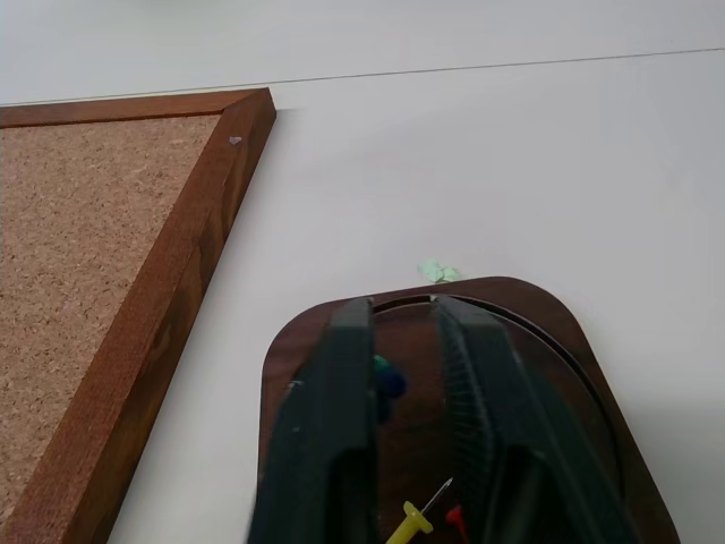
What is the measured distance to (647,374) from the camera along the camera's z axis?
125 mm

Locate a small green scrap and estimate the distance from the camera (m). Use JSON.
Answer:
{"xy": [438, 272], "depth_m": 0.157}

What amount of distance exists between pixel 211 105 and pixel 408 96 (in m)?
0.100

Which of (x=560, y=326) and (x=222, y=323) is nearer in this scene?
(x=560, y=326)

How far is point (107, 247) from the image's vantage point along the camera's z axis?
0.549 ft

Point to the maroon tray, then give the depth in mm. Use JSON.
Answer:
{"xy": [545, 317], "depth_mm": 129}

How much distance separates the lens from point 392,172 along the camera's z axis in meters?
0.194

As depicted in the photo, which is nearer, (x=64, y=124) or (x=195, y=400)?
(x=195, y=400)

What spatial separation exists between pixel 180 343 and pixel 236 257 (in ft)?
0.131

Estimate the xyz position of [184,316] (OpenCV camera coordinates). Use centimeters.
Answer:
(-5.8, 1.5, 15.0)

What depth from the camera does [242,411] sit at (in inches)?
5.22

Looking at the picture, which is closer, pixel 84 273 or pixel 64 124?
pixel 84 273

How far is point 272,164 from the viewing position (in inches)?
8.07

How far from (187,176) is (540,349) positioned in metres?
0.153

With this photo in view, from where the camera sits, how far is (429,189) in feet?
0.605

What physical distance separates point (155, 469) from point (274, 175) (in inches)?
4.99

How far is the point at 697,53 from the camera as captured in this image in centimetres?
22.0

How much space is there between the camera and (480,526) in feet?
0.213

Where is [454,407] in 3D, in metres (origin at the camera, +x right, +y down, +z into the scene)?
(0.017, 0.023, 0.077)
